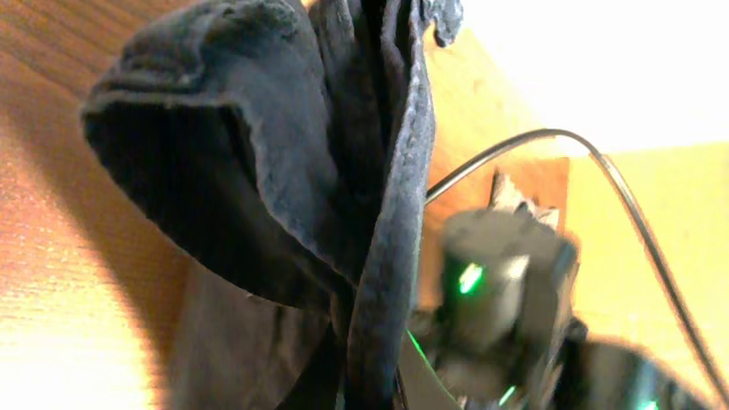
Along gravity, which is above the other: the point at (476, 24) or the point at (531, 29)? point at (531, 29)
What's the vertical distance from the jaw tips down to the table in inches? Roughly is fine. 8
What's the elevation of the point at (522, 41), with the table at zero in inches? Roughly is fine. 2
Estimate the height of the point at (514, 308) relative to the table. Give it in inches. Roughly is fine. 8
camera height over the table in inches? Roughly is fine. 11
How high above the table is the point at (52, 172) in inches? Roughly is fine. 0
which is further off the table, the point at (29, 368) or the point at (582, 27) point at (582, 27)
